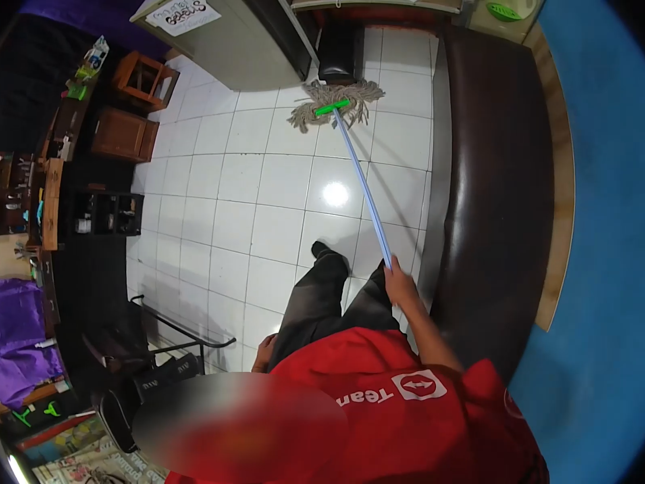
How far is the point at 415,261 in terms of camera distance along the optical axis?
118.4 centimetres

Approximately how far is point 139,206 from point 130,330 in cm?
105.4

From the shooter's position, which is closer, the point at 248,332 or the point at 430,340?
the point at 430,340

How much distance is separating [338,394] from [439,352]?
0.206 meters

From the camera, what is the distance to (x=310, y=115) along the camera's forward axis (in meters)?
1.280

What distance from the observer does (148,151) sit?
1.656 meters

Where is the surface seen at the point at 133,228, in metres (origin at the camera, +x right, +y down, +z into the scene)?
(-1.563, -0.126, 1.614)

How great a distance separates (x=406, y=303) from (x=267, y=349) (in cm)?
36.4

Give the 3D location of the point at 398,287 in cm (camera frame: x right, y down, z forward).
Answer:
(16.5, 9.7, 51.4)

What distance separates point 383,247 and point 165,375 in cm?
119.9

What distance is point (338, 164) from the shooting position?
1.267 m

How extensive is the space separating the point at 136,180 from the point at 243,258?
56.41 inches

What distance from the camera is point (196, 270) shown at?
1566 mm

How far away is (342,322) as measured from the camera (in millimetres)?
527

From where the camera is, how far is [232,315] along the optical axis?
1.491 meters

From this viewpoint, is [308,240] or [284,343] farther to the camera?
[308,240]

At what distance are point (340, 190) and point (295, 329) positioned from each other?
0.886 m

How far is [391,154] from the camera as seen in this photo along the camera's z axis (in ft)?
3.881

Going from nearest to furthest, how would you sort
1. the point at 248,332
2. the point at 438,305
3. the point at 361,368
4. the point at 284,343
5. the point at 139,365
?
the point at 361,368
the point at 284,343
the point at 438,305
the point at 139,365
the point at 248,332

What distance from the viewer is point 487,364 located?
27.0 cm

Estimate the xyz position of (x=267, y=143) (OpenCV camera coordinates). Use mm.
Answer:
(-328, -594, 1375)

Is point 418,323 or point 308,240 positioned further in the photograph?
point 308,240

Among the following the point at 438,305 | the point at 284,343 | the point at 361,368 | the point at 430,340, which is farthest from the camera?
the point at 438,305
